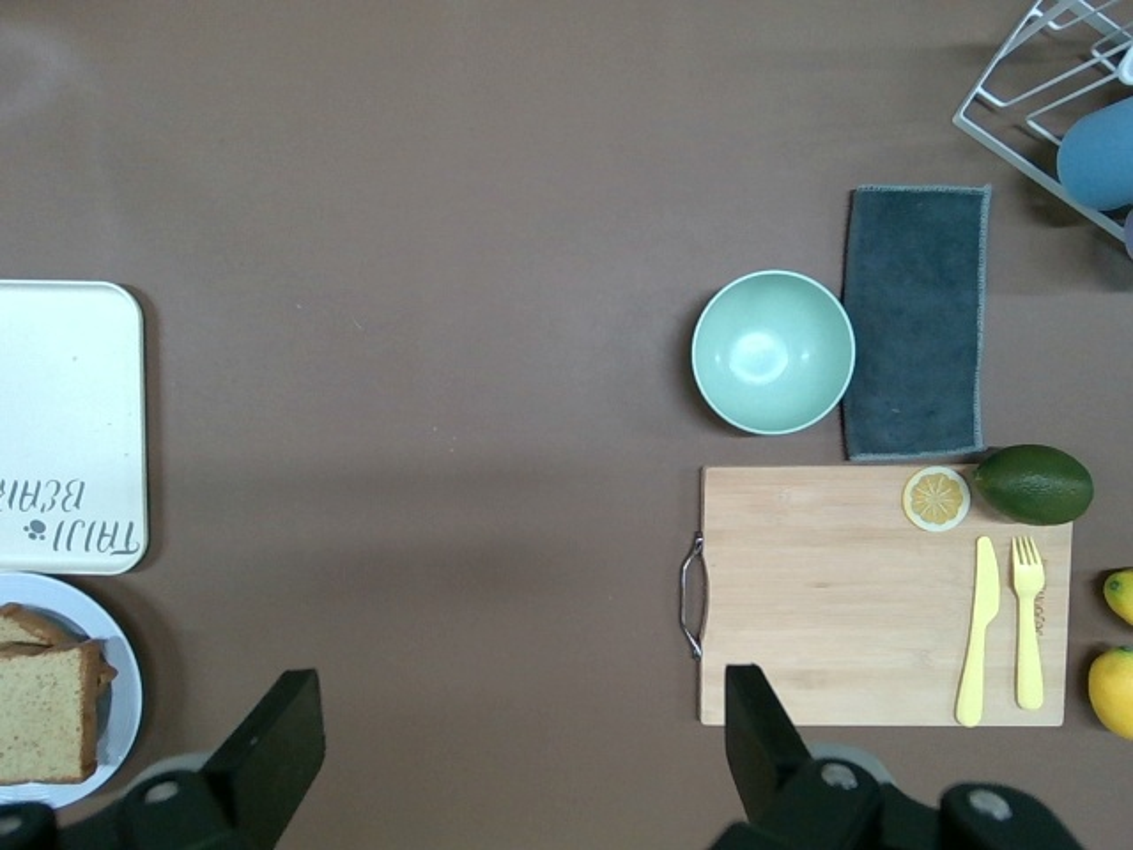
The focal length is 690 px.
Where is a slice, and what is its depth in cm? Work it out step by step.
Location: (48, 686)
Opposite edges: (50, 649), (50, 781)
Span in the image = 781 - 649 = 132 px
Real span: about 11.2 cm
Depth = focal length * real span / span in the image = 690 * 11.2 / 132 = 58.5 cm
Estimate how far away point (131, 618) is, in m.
0.633
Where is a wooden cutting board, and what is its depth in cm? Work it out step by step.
Location: (840, 597)
Opposite edges: (707, 595), (1068, 595)
Span in the image = 1068 - 707 = 361 px
Real span: about 32.4 cm
Depth = focal length * real span / span in the image = 690 * 32.4 / 361 = 61.9 cm
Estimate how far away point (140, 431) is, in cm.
61.6
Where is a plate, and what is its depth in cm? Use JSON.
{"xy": [57, 601], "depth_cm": 60.3}
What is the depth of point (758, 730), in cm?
12.1
